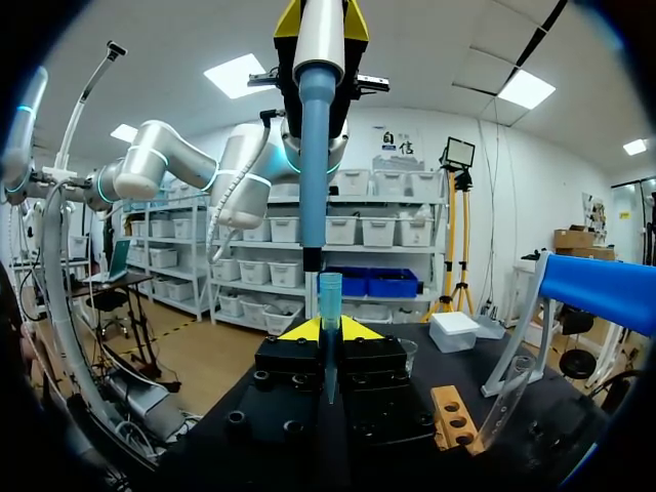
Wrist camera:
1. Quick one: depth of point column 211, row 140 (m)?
~2.677 m.
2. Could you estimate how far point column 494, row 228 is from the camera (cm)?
~206.2 cm.
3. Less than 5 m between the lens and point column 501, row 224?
Yep.
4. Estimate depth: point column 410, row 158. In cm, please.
~222.0 cm.
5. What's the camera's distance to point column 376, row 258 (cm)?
~230.9 cm.
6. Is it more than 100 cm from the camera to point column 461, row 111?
Yep.
